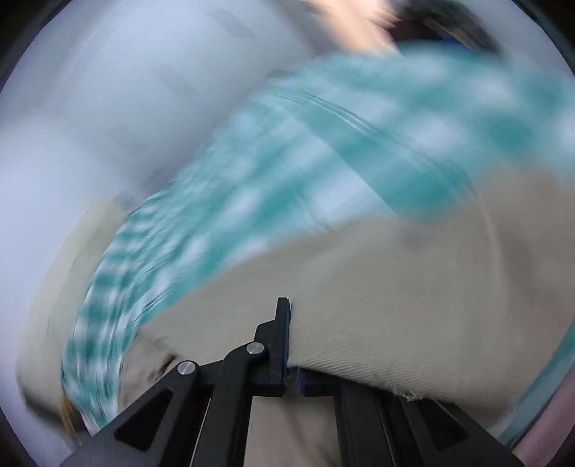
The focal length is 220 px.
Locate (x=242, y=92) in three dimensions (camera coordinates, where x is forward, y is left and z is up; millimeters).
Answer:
(1777, 483, 1538)

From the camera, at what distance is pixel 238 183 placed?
590 mm

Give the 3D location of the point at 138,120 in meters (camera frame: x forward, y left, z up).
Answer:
(1.637, 1.621, 1.339)

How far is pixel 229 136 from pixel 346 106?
827mm

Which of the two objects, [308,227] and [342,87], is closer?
[308,227]

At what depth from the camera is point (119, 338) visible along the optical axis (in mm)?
658

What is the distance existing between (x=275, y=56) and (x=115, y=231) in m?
2.147

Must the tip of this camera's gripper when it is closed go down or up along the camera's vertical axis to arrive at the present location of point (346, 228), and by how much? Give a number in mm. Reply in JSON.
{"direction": "up", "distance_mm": 60}

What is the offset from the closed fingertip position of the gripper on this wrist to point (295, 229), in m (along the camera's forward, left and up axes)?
(0.206, -0.005, 0.064)

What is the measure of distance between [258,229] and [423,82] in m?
0.463

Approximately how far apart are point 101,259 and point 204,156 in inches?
39.11

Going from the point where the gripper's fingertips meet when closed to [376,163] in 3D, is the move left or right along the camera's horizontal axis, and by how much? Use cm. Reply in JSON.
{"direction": "right", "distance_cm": 12.5}

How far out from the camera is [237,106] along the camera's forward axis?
1.858 metres

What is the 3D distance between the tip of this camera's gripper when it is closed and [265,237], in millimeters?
255

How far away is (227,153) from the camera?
2.861ft

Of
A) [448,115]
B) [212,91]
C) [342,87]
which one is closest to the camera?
[448,115]

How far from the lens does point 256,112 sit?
3.306 ft

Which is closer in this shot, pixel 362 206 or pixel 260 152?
pixel 362 206

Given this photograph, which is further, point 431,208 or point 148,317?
point 148,317

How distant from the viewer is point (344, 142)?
1.226 feet

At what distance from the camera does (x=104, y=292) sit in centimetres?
77.4

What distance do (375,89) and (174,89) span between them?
2.158m

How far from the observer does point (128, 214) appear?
152.4 centimetres

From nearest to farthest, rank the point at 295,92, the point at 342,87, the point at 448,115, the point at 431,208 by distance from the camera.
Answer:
the point at 431,208, the point at 448,115, the point at 342,87, the point at 295,92

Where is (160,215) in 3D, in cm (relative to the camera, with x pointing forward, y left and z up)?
(118.4, 80.2, 19.2)

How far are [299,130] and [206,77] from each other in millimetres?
1918

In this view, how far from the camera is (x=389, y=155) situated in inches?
11.28
